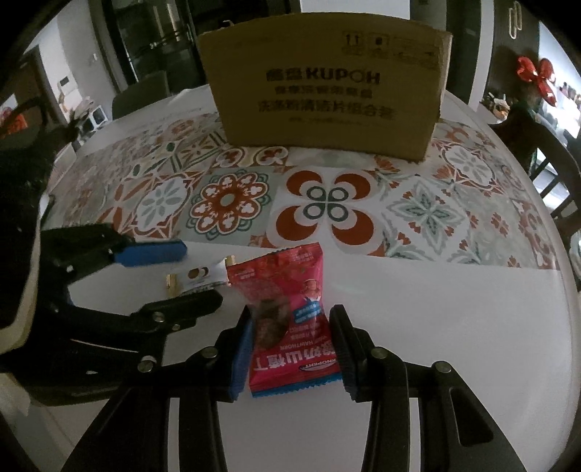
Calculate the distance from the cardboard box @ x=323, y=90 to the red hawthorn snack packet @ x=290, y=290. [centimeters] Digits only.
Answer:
17.4
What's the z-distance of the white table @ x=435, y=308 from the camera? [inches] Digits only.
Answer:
4.9
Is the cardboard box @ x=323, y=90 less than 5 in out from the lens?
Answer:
no
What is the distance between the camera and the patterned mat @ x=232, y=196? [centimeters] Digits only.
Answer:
19.9
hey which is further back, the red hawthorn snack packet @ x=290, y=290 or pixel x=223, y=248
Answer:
pixel x=223, y=248
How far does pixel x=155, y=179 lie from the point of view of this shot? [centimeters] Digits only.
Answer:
24.2
